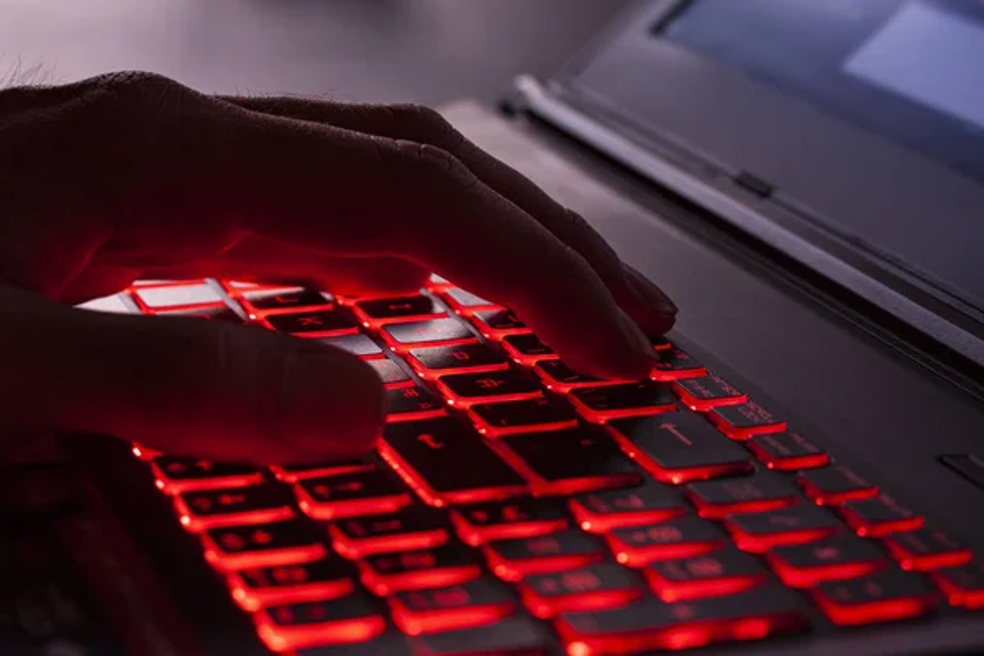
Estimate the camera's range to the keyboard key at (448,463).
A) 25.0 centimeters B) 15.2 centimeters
A

